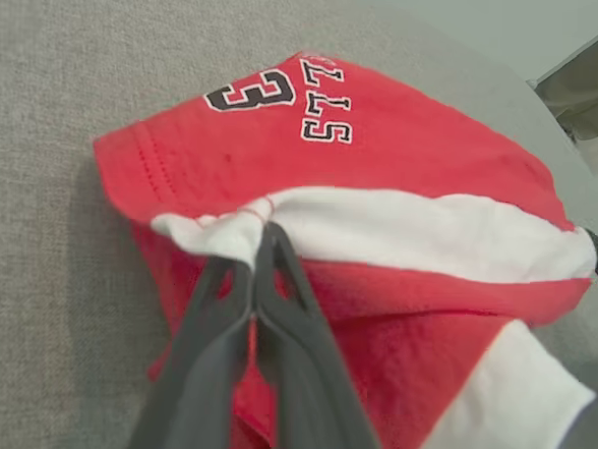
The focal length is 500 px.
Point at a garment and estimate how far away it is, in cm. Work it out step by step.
Position in the image: (446, 256)
Endpoints: (184, 102), (571, 422)
Apparent span = sqrt((571 - 184)^2 + (422 - 102)^2) = 502 px
True span ≈ 13.3 cm
Depth = focal length * true span / apparent span = 500 * 13.3 / 502 = 13.2 cm
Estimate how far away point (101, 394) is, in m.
0.141
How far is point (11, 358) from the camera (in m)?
0.132
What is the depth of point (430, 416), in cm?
11.1
